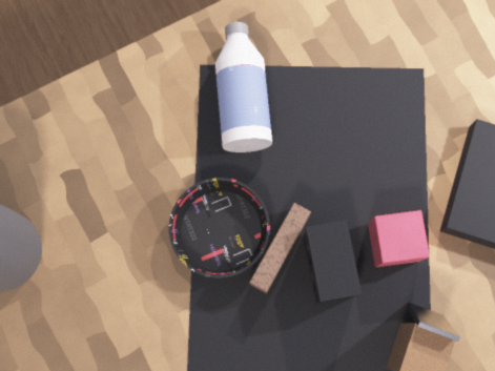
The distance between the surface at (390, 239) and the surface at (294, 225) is 0.112 m.
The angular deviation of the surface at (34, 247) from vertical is 2 deg.
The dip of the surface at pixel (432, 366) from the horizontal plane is 0 deg.
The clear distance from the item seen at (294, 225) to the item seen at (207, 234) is 0.004 m.
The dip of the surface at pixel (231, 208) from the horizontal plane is 0 deg.
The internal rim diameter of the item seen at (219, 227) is 0.115 m.
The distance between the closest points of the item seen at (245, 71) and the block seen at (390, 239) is 0.153 m.
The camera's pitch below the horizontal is 78 deg.
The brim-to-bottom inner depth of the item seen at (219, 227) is 0.028 m.
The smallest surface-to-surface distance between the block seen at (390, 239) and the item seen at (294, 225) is 0.074 m.
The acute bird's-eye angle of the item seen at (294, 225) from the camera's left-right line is 60 deg.
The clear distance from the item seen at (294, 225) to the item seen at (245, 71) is 0.082 m.
